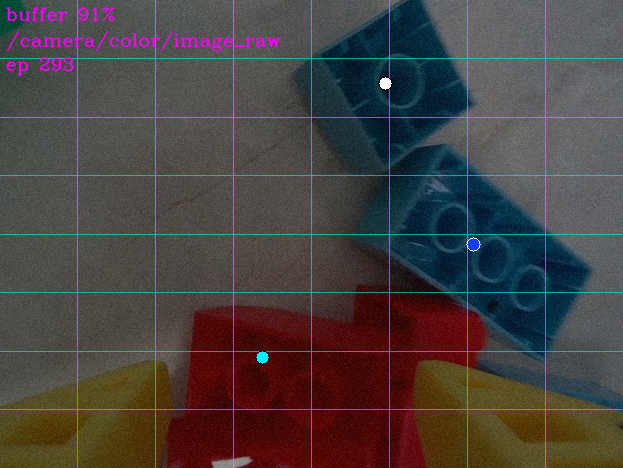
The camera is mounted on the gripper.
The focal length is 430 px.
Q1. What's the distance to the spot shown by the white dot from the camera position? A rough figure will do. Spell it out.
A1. Eleven centimetres.

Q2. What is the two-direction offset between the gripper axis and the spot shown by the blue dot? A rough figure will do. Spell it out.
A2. Five centimetres right; two centimetres up.

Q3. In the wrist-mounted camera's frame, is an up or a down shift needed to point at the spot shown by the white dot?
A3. Up.

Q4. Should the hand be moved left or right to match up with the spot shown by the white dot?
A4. Right.

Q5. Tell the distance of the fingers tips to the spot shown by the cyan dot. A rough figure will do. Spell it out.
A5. One centimetre.

